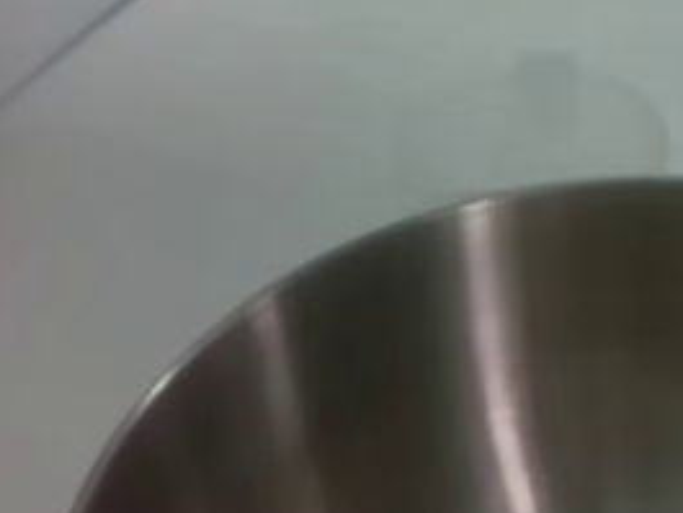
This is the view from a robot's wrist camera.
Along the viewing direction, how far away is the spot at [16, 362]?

0.474m

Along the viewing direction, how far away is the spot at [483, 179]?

0.523m

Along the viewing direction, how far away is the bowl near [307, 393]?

0.344m

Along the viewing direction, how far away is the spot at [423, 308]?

0.358m

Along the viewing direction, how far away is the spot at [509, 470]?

0.374m

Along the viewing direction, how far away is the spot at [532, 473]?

0.376m

